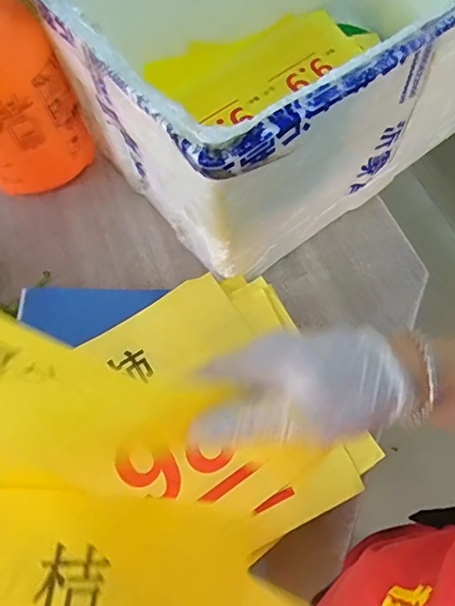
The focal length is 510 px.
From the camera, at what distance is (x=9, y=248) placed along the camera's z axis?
0.625 meters

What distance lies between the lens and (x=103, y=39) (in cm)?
42.0

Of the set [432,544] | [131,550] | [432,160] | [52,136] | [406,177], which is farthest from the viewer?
[432,160]

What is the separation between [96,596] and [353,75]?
405 millimetres

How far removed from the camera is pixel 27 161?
22.82 inches

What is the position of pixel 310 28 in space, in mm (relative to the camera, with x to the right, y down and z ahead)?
(117, -387, 679)

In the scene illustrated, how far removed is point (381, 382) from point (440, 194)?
1.514 m

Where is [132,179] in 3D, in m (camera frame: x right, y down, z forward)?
(-0.111, -0.146, 0.596)

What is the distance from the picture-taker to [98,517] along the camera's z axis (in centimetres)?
33.5

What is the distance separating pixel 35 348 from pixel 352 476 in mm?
283

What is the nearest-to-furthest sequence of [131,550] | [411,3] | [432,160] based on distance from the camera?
[131,550], [411,3], [432,160]

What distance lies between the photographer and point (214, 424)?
26.0cm

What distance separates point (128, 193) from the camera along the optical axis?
25.16 inches

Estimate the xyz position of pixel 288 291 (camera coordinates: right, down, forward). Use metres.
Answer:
(0.070, -0.014, 0.572)

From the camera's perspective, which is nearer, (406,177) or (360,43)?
(360,43)

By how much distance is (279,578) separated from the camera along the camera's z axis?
0.427 metres

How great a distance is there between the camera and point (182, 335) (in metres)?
0.508

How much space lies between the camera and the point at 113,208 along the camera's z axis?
629 millimetres

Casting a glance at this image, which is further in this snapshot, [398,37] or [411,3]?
[411,3]

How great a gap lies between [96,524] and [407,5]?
706mm

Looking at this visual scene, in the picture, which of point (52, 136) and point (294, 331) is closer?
point (294, 331)

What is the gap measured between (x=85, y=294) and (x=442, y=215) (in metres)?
1.335

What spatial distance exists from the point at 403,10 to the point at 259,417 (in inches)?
25.57
